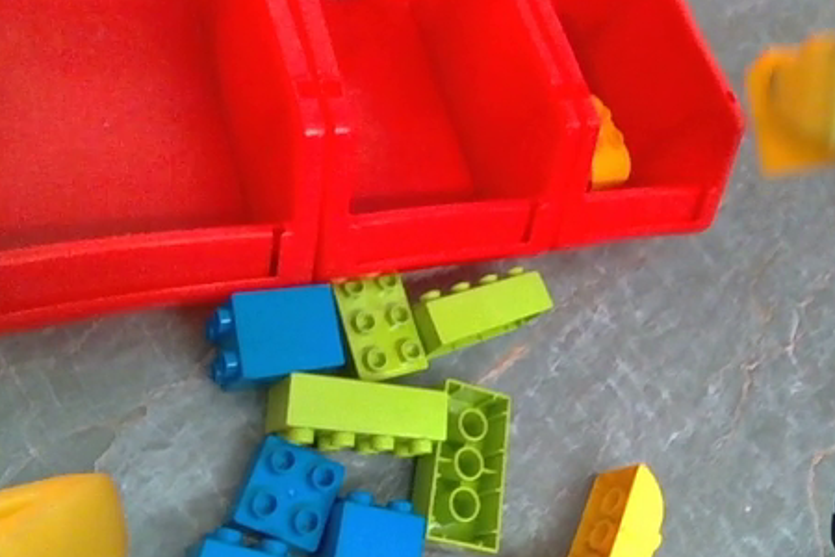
Prompt: hey, quick one: which side does the red tray at pixel (210,67) need to scoot toward to be centred horizontally in the picture?
Response: right

Prompt: Using the wrist camera's axes, express the position of the lime green brick at pixel (314,411) relative to the red tray at pixel (210,67) as left/right, up/down and forward/back distances.
Response: 6.2cm to the right, 14.0cm down, 7.0cm back

Prompt: With the gripper camera view in mind, would the lime green brick at pixel (314,411) be narrower than 1cm? Write 1 for yes and 0 for no.
Response: 0

